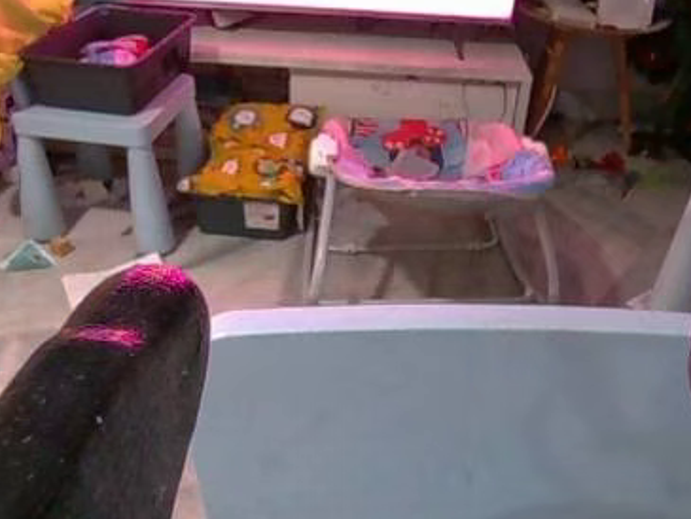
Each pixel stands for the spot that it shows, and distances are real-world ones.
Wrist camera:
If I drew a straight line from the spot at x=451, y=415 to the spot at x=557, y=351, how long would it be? 71 millimeters
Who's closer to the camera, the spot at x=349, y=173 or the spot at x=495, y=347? the spot at x=495, y=347
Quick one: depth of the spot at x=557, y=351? 426 millimeters
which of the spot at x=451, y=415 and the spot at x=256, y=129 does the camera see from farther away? the spot at x=256, y=129
